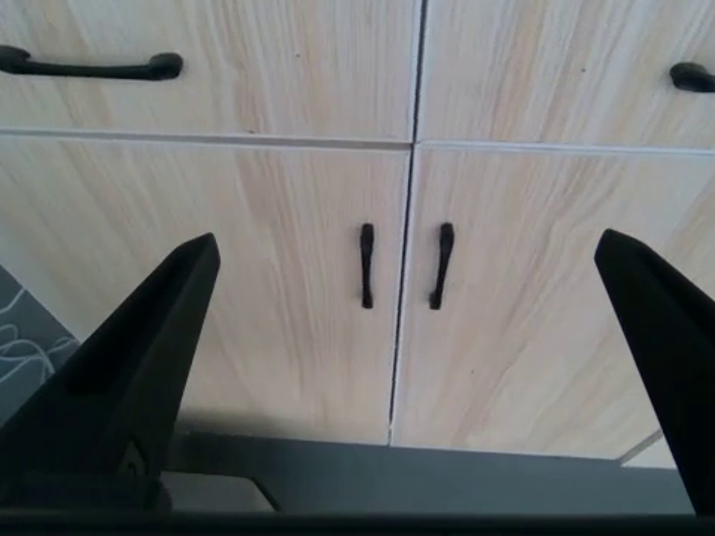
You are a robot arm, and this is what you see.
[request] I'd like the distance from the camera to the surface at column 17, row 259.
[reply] 579 mm
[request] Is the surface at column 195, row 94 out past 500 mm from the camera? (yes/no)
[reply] no
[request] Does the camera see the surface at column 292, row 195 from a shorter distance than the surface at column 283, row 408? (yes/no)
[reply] yes
